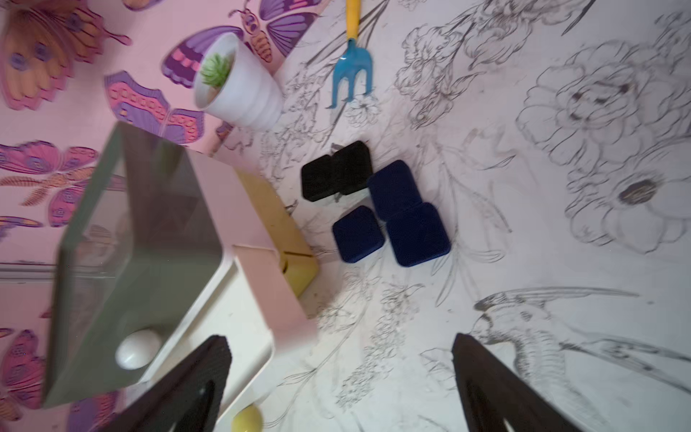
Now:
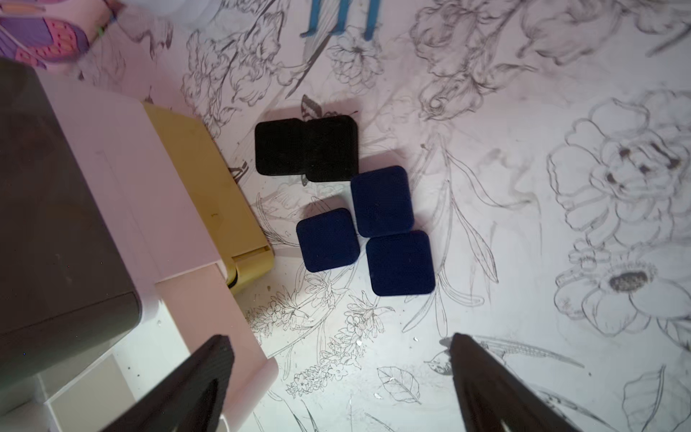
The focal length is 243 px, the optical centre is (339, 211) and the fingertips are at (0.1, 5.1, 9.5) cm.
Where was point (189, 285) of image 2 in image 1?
[255, 259]
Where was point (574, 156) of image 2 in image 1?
[536, 112]
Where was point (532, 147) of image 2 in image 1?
[501, 118]
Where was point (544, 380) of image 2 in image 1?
[603, 323]
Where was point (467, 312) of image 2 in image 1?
[492, 269]
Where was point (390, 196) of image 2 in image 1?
[397, 183]
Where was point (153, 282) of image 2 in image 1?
[231, 243]
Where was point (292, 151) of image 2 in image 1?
[325, 174]
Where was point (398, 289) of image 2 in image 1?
[420, 254]
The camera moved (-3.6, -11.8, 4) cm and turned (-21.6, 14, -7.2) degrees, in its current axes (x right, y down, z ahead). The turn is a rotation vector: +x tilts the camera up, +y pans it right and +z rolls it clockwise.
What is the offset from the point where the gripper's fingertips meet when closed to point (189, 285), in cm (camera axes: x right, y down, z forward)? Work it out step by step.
Match in image 1: (255, 259)
Lens distortion: small
Corrected for the turn = (255, 259) rotated by (21.6, -14, 7.2) degrees = (179, 150)
Parallax in y = 150 - 285 = -135 px
Pixels from centre = 150 - 211 = -61 px
Depth = (focal length × move down - pixels from centre × move ahead) / parallax = (243 × (-11.8) - (-61) × 4) / (-135) = (-2867.4 - (-244)) / (-135) = -2623.4 / (-135) = 19.4 cm
Right of the camera ≈ -11.9 cm
Down from the camera ≈ 5.5 cm
Offset = (right, down, depth) - fingertips = (-11.9, 5.5, 19.4) - (0.1, 5.1, 9.5) = (-12.0, 0.4, 9.9) cm
Would the fingertips close on that exact spot? no
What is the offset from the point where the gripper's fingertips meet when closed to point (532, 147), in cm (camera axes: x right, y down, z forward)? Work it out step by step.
Match in image 1: (501, 118)
Lens distortion: small
Corrected for the turn = (501, 118) rotated by (21.6, -14, 7.2) degrees = (467, 35)
Parallax in y = 35 - 147 = -112 px
Pixels from centre = 35 - 211 = -176 px
Depth = (focal length × move down - pixels from centre × move ahead) / parallax = (243 × (-11.8) - (-176) × 4) / (-112) = (-2867.4 - (-704)) / (-112) = -2163.4 / (-112) = 19.3 cm
Right of the camera ≈ 15.3 cm
Down from the camera ≈ -4.8 cm
Offset = (right, down, depth) - fingertips = (15.3, -4.8, 19.3) - (0.1, 5.1, 9.5) = (15.2, -9.9, 9.8) cm
Would the fingertips close on that exact spot? no
